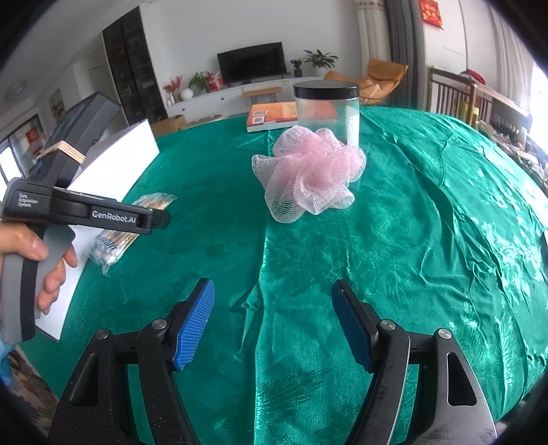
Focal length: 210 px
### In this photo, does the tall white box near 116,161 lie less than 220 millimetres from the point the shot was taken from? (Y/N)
N

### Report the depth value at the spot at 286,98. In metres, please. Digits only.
2.356

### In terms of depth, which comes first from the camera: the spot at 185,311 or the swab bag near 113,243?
spot at 185,311

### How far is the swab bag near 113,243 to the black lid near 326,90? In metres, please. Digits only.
0.307

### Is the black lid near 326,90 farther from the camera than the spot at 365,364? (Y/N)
Y

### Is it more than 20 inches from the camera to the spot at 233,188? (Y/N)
N

